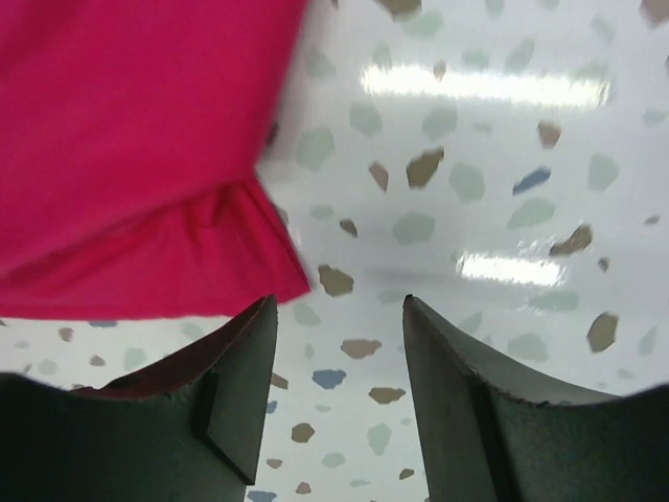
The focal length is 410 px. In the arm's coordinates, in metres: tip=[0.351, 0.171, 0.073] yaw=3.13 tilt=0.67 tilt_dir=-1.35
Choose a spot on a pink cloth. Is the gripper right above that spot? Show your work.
Pink cloth: pixel (138, 214)
Where the gripper would land: (360, 269)
Gap right in the picture ≈ -0.109 m
Gap up in the picture ≈ 0.026 m
Picture right, in the arm's axes = (cos(yaw), sin(yaw)) = (cos(3.13), sin(3.13)) = (-1.000, 0.012)
Picture up, in the arm's axes = (-sin(yaw), cos(yaw)) = (-0.012, -1.000)
Move = gap right * picture right + gap up * picture up = -0.109 * (-1.000, 0.012) + 0.026 * (-0.012, -1.000) = (0.109, -0.027) m
Target = tip + move = (0.351, 0.171) + (0.109, -0.027) = (0.460, 0.144) m
Distance to move = sqrt(0.109^2 + (-0.027)^2) = 0.112 m
Lined up (within 0.02 m)? 0.112 >= 0.02, so no
